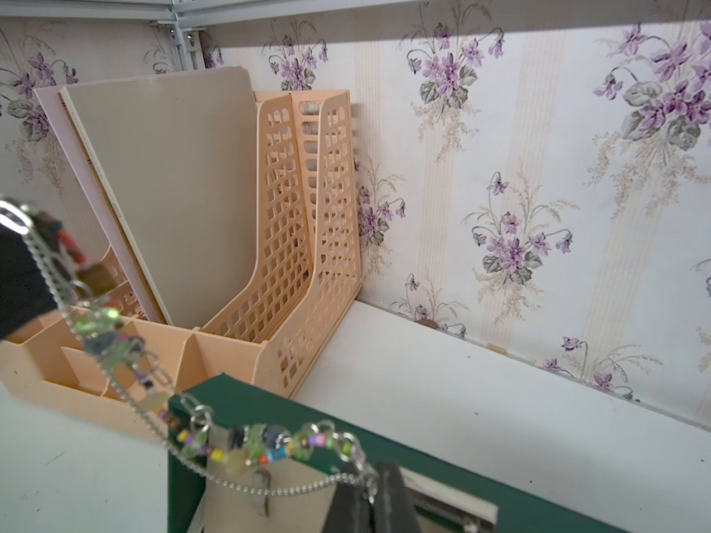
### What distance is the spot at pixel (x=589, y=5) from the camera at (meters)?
0.338 meters

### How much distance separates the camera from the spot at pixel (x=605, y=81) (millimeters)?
350 millimeters

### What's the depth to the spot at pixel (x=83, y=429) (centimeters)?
40.6 centimeters

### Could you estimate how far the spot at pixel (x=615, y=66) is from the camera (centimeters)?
34.2 centimeters

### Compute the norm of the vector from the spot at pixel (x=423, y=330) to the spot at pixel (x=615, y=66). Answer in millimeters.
344 millimeters

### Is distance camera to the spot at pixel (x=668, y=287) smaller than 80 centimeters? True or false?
true

